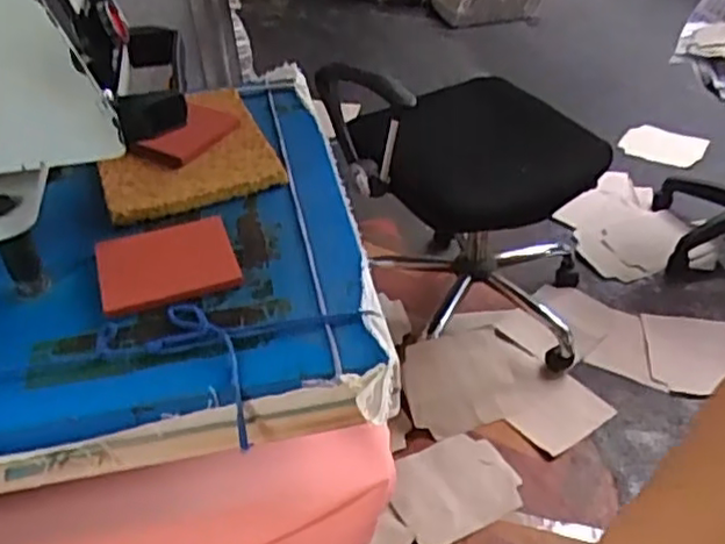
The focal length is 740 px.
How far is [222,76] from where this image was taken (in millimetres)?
1789

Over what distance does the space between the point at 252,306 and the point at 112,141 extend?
0.138 m

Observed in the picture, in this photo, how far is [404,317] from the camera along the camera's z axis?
2203mm

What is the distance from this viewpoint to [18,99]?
0.428 metres

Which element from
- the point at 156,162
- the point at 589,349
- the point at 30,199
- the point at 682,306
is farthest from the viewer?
the point at 682,306

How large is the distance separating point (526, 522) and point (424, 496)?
0.224m

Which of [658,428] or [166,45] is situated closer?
[166,45]

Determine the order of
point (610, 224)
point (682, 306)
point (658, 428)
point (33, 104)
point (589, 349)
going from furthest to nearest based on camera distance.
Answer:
point (610, 224)
point (682, 306)
point (589, 349)
point (658, 428)
point (33, 104)

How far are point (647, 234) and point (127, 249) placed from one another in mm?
2160

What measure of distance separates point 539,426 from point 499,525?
0.299m

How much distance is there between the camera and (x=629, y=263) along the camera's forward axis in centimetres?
230.7

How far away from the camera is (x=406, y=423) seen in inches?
68.75

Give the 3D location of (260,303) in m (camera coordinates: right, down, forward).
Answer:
(-0.069, 0.022, 0.497)

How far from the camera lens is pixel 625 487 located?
164.0cm

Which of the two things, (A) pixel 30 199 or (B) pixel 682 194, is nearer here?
(A) pixel 30 199

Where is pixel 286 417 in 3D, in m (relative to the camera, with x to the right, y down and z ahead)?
(-0.047, 0.091, 0.458)

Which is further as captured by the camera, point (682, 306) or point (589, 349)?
point (682, 306)

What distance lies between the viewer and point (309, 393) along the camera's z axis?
0.444 metres

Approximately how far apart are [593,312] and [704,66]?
71.3cm

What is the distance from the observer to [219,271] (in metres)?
0.514

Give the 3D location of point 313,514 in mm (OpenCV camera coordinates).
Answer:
(-36, 179, 544)

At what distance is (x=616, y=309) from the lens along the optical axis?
2.129 metres

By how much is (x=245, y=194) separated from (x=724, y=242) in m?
2.101
